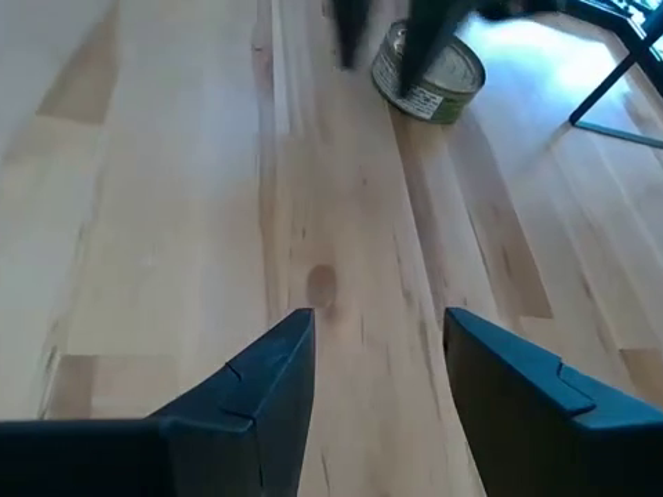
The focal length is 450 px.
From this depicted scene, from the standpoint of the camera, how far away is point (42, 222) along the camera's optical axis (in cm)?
20.1

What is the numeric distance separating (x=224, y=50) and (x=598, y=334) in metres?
0.313

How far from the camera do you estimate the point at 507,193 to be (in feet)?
1.081

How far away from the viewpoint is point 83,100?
0.246m

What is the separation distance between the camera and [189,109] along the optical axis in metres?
0.269

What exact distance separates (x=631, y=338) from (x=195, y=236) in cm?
28.2

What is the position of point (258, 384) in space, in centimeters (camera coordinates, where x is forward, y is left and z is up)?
(6.8, 1.1, -2.1)

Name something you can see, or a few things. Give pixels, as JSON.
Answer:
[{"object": "yellow-green label", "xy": [437, 80]}]

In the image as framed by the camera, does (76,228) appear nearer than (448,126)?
Yes

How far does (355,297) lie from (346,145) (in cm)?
11.3

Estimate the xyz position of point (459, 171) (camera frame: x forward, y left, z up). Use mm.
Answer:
(323, -93, 56)

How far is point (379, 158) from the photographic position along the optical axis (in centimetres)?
30.2

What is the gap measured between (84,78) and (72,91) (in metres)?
0.013

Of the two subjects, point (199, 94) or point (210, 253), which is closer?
point (210, 253)

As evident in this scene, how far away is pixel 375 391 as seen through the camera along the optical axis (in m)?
0.210

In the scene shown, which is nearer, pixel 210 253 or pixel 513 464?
pixel 513 464

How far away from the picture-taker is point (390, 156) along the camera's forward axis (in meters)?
0.307

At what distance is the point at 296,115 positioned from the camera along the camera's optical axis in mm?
298
